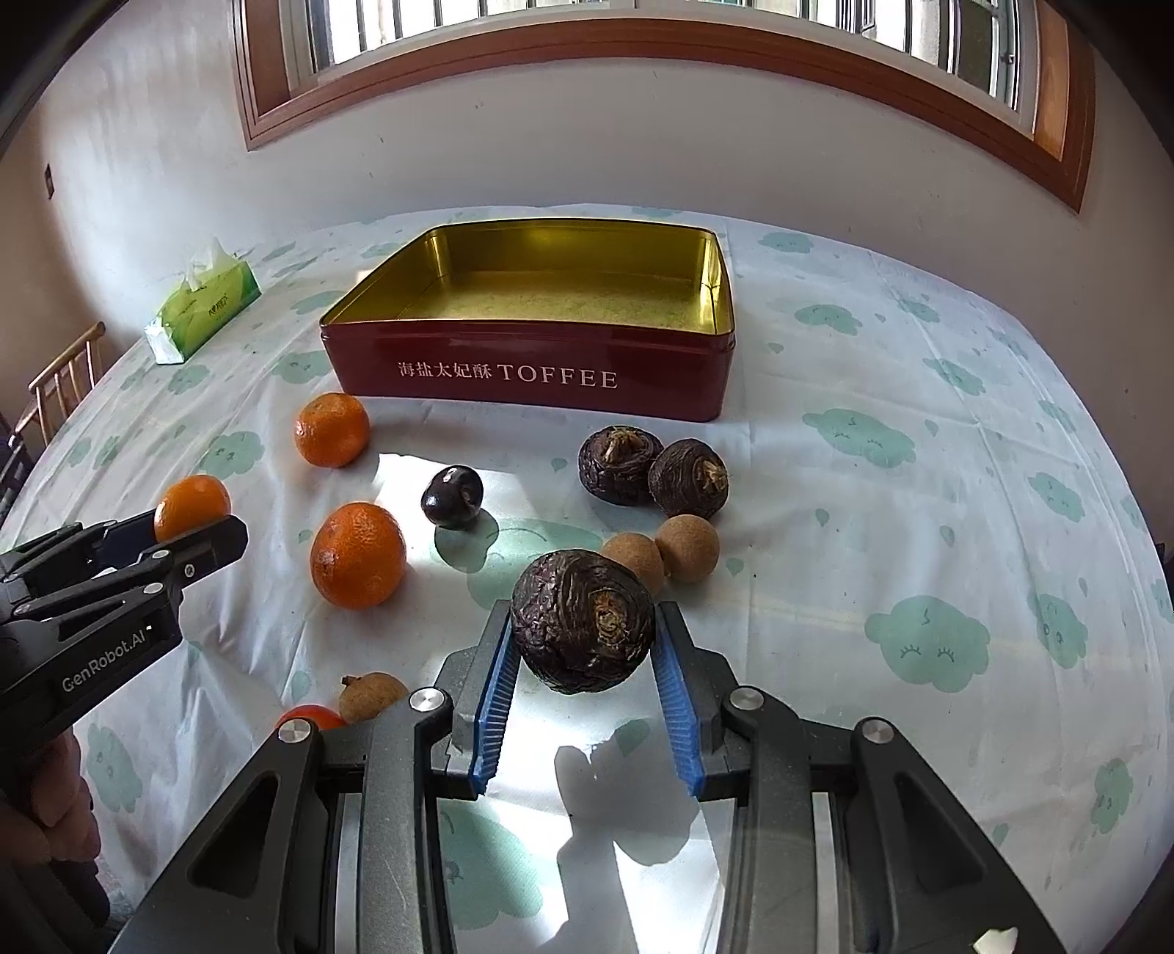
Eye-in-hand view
Q1. The dark cherry @ (451, 495) width (m)?
A1. approximately 0.023 m

Q2. How far apart are the open red toffee tin @ (528, 367) and the dark cherry @ (451, 495) in real space, point to point (m)?
A2. approximately 0.079 m

Q3. Can you tell how far the open red toffee tin @ (528, 367) is from the camera (m)?
A3. approximately 0.214 m

